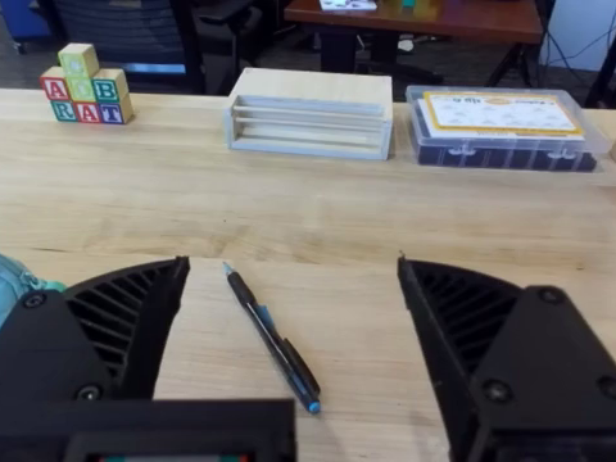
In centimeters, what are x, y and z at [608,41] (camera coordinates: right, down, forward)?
(162.2, -102.5, 258.7)

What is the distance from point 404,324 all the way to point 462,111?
0.957 feet

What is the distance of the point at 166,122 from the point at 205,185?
0.496 feet

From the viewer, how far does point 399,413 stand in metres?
0.306

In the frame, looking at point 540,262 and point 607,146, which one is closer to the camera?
point 540,262

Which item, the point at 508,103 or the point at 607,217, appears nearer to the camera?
the point at 607,217

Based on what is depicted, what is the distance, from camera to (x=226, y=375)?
32.1 centimetres

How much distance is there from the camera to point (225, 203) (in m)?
0.464

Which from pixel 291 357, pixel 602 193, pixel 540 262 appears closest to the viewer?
pixel 291 357

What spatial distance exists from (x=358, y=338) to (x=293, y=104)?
290 millimetres

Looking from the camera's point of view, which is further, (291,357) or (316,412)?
(291,357)

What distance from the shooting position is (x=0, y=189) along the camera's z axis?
1.540 feet

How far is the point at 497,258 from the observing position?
0.416 meters

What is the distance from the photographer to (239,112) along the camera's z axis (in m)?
0.526

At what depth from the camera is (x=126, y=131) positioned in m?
0.564

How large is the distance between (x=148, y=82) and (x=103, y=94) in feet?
3.290

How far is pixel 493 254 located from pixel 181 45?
121.0 centimetres

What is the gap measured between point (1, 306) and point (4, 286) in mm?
13

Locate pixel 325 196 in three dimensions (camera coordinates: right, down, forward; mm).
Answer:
(17, -34, 475)

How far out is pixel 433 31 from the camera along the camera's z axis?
4.141 ft

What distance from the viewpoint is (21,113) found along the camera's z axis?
1.943ft

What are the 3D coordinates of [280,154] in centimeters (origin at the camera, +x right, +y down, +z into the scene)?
(-3.2, -8.7, 53.5)

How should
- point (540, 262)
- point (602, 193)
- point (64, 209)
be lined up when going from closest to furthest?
point (540, 262)
point (64, 209)
point (602, 193)
